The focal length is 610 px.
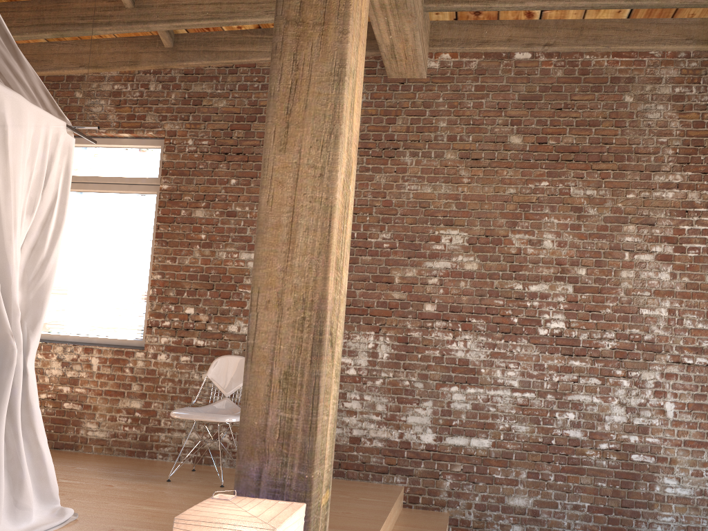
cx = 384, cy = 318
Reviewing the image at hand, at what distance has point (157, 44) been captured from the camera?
16.8 ft

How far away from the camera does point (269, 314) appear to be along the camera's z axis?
214cm

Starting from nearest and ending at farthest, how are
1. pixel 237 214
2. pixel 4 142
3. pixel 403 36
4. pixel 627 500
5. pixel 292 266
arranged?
pixel 292 266, pixel 4 142, pixel 403 36, pixel 627 500, pixel 237 214

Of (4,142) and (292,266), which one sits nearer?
(292,266)

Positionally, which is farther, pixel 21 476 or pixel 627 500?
pixel 627 500

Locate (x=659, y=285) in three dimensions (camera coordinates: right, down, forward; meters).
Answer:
(2.01, -0.24, 4.46)

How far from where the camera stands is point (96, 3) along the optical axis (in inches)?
179

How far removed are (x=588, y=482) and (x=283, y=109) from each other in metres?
3.51

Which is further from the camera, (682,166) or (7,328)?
(682,166)

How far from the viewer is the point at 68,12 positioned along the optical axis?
4.59m

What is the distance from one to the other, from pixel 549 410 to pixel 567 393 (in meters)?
0.19

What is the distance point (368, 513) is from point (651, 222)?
2.90m

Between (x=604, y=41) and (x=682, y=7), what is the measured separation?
2.13 ft

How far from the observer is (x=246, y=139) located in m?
5.01

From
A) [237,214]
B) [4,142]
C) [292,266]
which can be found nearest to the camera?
[292,266]

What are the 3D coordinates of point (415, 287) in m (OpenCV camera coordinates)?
(0.24, -0.24, 4.72)

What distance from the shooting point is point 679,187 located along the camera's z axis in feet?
14.7

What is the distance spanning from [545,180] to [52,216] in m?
3.33

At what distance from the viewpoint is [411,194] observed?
188 inches

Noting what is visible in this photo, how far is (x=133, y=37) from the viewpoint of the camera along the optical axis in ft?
16.9

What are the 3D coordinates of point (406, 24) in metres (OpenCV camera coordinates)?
(0.14, -1.89, 3.93)

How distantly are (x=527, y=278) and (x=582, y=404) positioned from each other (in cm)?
102

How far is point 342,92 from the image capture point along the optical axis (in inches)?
84.8
